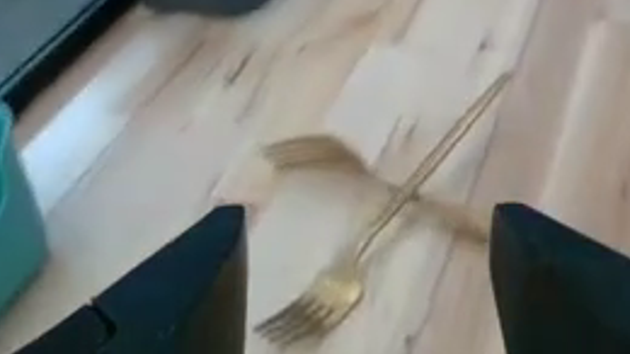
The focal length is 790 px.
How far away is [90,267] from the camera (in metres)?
0.401

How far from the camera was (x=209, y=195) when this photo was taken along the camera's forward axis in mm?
420

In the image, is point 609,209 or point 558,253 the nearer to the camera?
point 558,253

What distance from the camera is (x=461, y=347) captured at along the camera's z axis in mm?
314

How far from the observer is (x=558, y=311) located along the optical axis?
3.41 inches

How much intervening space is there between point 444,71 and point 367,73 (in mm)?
47

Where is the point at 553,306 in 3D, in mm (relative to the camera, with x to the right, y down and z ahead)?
(26, 14, 88)

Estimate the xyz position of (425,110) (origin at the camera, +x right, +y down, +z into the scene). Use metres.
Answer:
(0.060, -0.037, 0.431)

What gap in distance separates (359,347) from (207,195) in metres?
0.136

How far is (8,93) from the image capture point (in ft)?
1.733

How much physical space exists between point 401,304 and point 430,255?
0.094ft

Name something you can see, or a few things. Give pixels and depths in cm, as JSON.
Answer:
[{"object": "gold fork", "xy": [379, 231], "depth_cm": 37.0}]

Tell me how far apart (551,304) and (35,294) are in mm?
352

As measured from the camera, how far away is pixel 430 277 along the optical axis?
344mm

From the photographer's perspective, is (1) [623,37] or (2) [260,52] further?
(2) [260,52]

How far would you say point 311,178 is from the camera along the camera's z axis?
41.1 centimetres

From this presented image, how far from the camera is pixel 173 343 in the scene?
2.69 inches

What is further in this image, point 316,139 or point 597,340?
point 316,139
